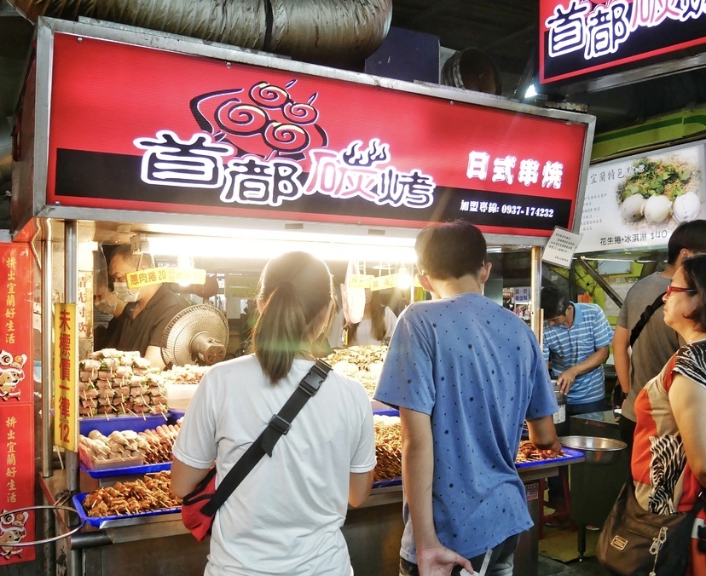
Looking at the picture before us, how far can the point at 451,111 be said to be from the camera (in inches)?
160

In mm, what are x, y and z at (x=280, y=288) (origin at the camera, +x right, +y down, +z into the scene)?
(-265, 2, 2243)

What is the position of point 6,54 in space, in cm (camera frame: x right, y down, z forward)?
(-339, -228, 593)

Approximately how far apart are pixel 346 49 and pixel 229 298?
15.4 feet

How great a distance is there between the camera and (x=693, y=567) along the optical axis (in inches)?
121

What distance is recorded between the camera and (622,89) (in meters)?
11.2

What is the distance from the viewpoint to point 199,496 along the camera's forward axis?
2.25 m

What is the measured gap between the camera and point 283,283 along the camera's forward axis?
7.39 feet

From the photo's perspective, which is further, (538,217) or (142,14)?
(538,217)

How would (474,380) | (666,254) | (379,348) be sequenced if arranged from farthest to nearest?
(666,254) > (379,348) > (474,380)

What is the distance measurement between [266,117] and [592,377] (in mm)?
4894

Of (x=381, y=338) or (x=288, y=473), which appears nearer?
(x=288, y=473)

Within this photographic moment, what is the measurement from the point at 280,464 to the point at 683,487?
2.16 metres

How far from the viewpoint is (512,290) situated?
1222 cm

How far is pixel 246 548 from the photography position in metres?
2.10

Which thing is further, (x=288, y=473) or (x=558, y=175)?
(x=558, y=175)

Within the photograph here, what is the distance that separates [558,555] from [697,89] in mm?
8168

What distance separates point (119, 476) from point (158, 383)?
144 cm

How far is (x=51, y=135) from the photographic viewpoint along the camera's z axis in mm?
2843

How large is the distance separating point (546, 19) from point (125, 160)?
365cm

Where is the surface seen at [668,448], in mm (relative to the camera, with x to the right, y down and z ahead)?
(1588, 812, 3153)

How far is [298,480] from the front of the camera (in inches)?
84.2

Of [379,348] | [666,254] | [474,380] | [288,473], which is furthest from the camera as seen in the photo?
[666,254]
